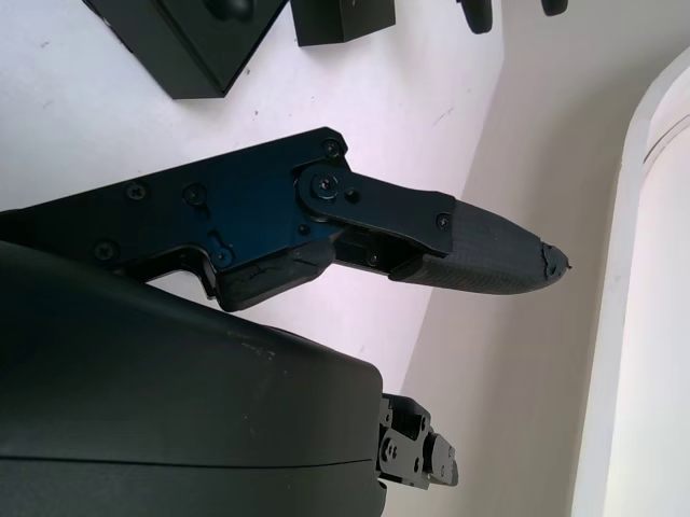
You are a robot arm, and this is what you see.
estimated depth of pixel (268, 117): 30.0 cm
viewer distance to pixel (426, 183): 64.7 cm
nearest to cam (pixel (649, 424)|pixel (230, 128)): pixel (230, 128)
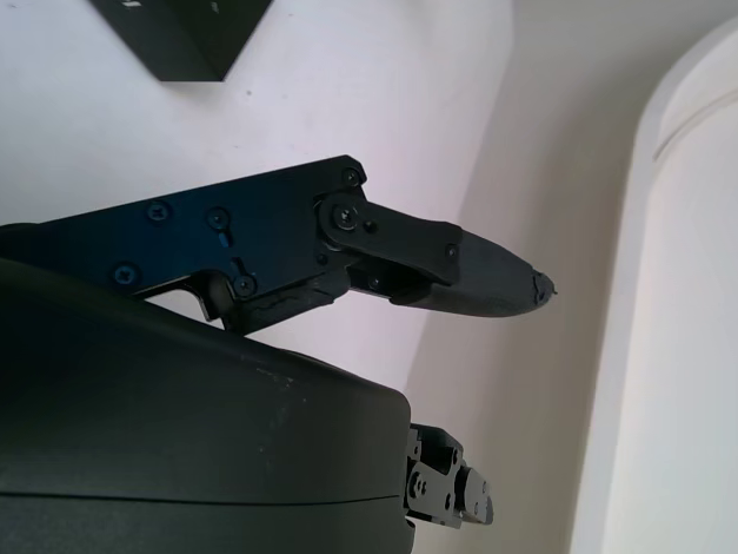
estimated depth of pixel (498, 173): 94.3 cm
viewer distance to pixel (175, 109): 24.3 cm
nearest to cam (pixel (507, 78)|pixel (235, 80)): pixel (235, 80)
